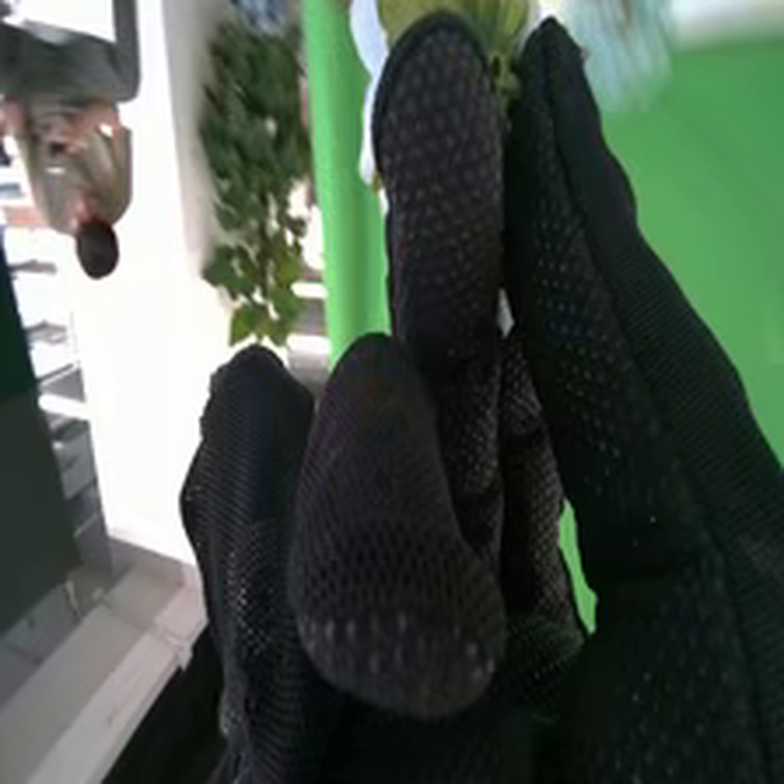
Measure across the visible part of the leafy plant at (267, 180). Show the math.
Actual span ≈ 58.1 cm
Edges: (216, 182), (300, 180)
Span in pixels = √((300 - 216)² + (182 - 180)²) = 84 px
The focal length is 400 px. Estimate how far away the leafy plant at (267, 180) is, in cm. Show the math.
Depth = focal length · actual span / span in pixels = 400 · 58.1 / 84 = 276.7 cm
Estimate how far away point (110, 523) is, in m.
3.180
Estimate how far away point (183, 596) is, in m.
3.040
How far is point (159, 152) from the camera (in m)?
2.601
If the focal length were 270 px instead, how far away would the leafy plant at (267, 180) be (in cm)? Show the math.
Depth = focal length · actual span / span in pixels = 270 · 58.1 / 84 = 186.8 cm
